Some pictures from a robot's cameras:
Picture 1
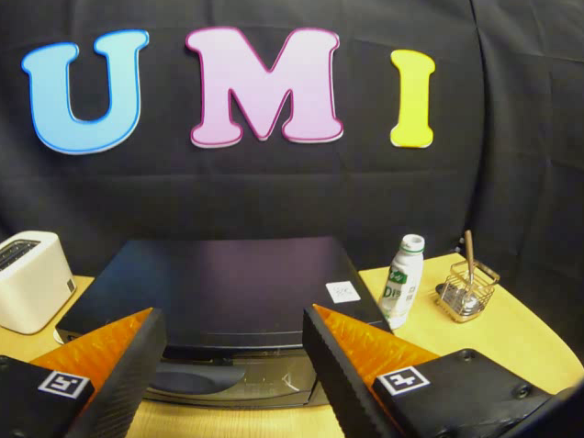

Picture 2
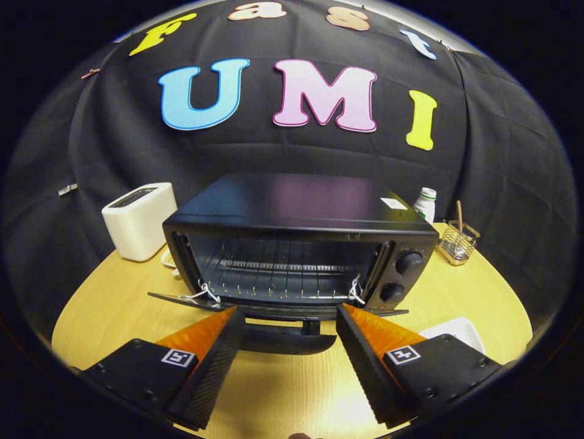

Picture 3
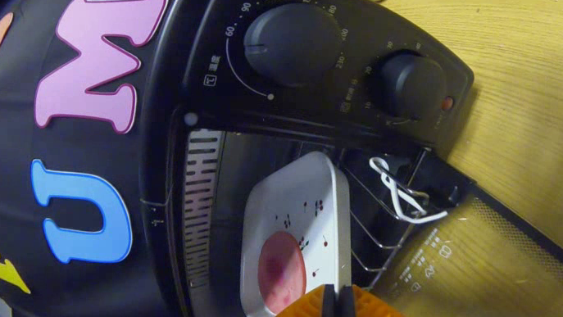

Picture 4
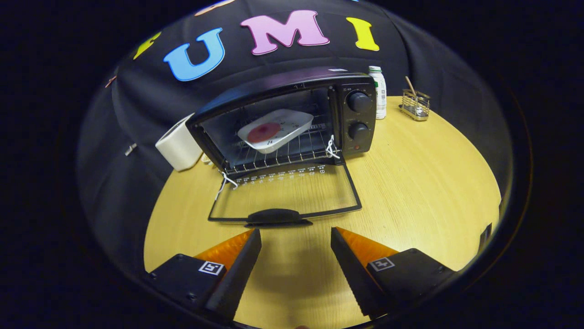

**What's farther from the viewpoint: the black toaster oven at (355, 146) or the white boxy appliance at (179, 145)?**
white boxy appliance

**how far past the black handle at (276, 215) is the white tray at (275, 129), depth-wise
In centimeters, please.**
8.7

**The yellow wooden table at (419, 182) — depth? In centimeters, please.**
22.3

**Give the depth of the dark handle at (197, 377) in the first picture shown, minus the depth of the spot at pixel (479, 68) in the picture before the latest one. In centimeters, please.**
6.5

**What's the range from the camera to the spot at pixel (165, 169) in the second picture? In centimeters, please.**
55.6

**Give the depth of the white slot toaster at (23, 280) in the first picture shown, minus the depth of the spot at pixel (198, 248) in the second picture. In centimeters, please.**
8.9

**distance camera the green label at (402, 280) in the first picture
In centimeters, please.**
47.1

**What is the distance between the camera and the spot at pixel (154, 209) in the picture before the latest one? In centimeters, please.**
11.1

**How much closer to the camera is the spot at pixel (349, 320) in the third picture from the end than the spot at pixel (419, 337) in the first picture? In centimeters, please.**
35.4

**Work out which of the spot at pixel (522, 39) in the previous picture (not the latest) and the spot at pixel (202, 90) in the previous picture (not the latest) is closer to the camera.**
spot at pixel (202, 90) in the previous picture (not the latest)

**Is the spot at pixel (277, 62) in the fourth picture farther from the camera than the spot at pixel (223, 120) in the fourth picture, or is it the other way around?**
spot at pixel (277, 62) in the fourth picture

